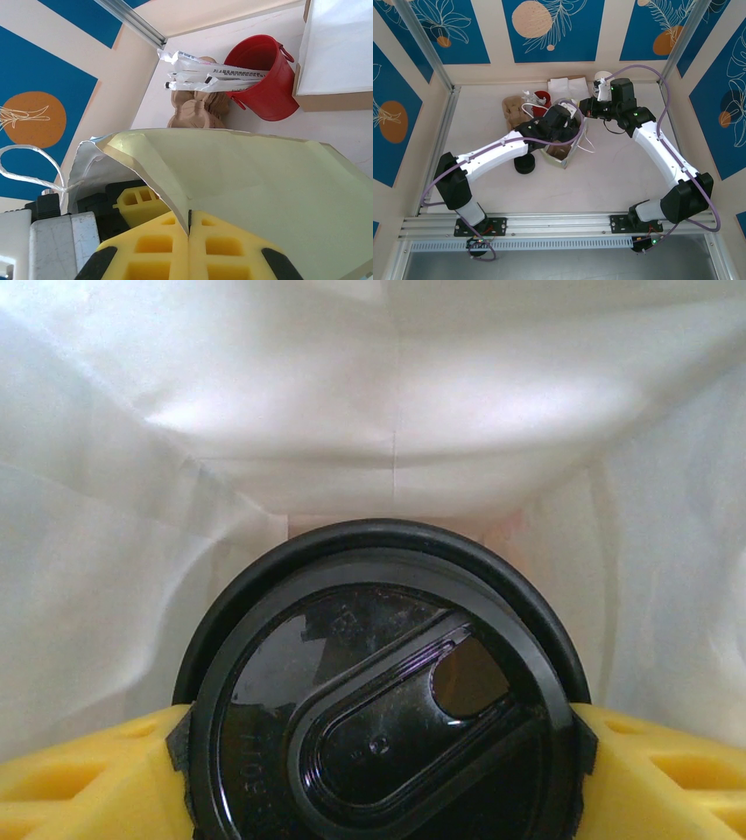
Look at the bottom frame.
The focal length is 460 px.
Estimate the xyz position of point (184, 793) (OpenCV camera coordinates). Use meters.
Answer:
(-0.034, 0.042, 0.082)

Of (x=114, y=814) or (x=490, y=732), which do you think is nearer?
(x=114, y=814)

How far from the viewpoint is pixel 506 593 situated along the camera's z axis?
0.093 metres

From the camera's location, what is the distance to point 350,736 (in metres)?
0.083

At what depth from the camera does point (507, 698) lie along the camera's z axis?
85mm

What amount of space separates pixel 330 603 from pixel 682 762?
62 millimetres

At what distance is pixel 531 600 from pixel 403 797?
1.76 inches

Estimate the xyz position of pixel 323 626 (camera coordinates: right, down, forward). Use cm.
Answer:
(-0.9, 1.3, 8.6)

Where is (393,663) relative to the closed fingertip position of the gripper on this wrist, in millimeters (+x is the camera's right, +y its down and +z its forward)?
(2, -16, -10)

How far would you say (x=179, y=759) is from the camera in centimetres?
8.0

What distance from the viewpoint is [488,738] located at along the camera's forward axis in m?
0.081

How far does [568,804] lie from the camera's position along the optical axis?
8.0cm

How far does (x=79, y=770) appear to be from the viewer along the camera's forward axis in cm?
7.1

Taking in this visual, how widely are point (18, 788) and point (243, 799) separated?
0.111 feet

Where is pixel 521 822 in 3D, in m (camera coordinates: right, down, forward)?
(0.026, 0.047, 0.081)

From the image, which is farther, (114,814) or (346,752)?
(346,752)

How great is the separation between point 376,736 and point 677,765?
0.158ft

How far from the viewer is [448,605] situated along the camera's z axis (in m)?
0.084

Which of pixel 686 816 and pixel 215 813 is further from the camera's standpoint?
pixel 215 813

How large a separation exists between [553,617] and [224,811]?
73 millimetres

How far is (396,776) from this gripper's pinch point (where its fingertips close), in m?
0.012

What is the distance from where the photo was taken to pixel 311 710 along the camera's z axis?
83mm

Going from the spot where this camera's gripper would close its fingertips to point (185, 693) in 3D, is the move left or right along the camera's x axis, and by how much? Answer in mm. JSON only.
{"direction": "left", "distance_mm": 39}

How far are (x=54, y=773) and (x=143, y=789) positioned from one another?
0.015 meters
